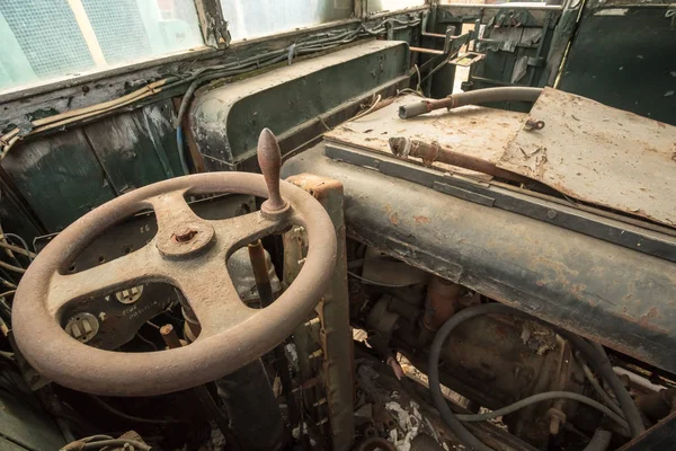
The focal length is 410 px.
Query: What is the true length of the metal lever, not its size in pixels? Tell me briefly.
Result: 4.3 inches.
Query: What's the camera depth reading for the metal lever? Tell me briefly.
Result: It's about 21.2 inches away.
